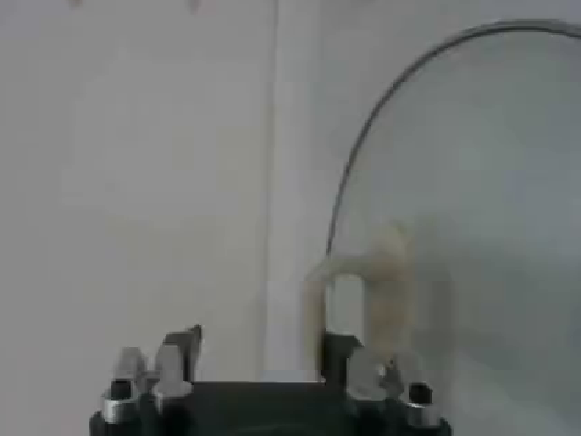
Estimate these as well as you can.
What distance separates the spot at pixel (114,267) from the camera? The camera sees the spot at pixel (114,267) at a depth of 538 mm.
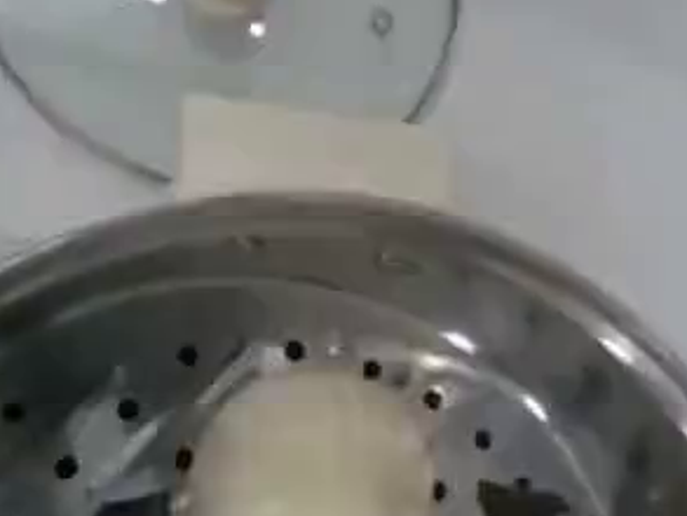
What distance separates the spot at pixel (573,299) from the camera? The camera sees the spot at pixel (573,299) at a depth of 201 mm.
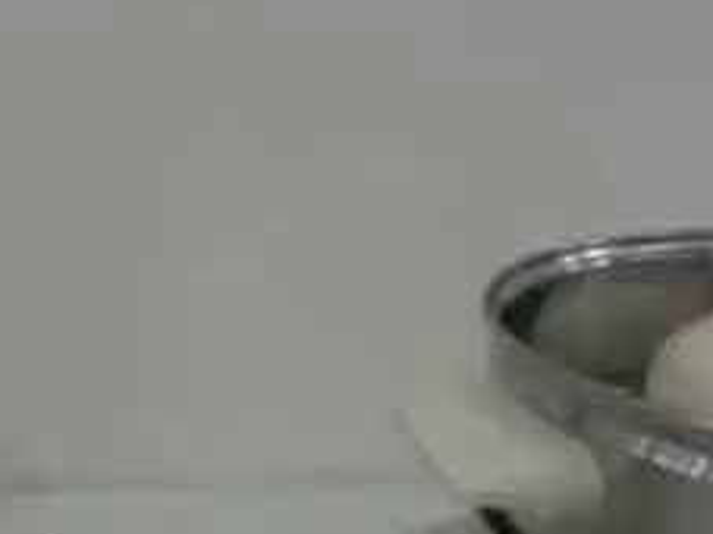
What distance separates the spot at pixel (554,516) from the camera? The camera sees the spot at pixel (554,516) at a depth of 329 mm.
